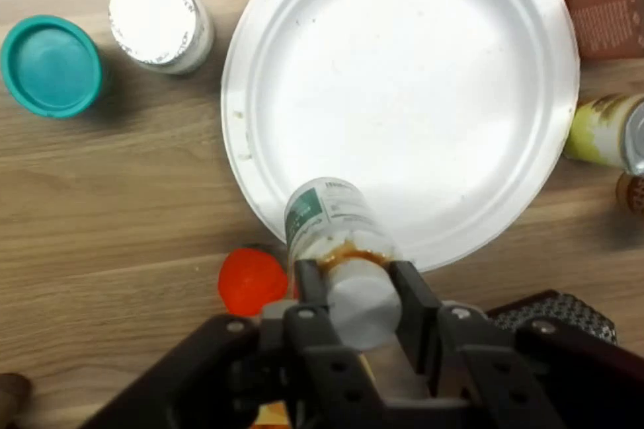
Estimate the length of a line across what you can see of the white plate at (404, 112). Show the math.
Real size ≈ 21.9 cm
Opposite edges: (221, 128), (569, 128)
Size in pixels = 569 − 221 = 348 px
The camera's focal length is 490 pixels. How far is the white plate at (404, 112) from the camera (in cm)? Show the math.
Depth = focal length × real size / size in pixels = 490 × 21.9 / 348 = 30.8 cm
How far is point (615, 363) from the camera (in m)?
0.105
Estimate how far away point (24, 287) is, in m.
0.342
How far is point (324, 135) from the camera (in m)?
0.318
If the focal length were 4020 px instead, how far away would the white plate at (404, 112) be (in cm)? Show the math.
Depth = focal length × real size / size in pixels = 4020 × 21.9 / 348 = 253.0 cm
